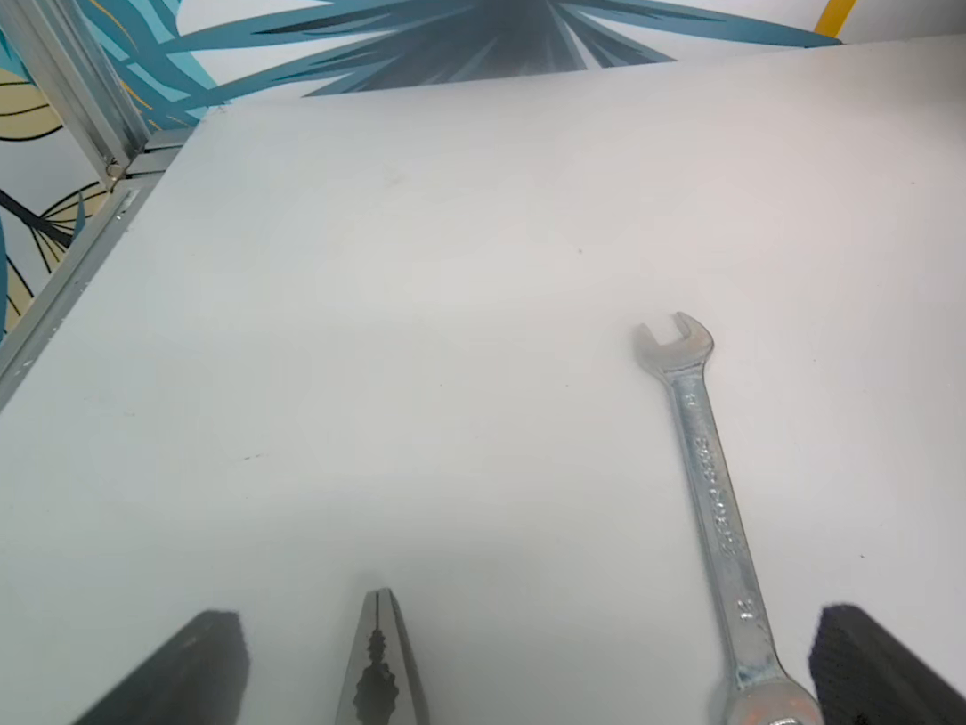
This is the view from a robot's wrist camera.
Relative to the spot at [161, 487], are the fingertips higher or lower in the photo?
In the photo, the fingertips appear lower than the spot at [161, 487].

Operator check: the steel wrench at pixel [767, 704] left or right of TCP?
Easy: right.

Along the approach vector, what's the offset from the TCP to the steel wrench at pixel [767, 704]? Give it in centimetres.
About 3.2cm, forward only.

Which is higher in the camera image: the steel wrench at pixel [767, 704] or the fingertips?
In the camera image, the fingertips appear higher than the steel wrench at pixel [767, 704].

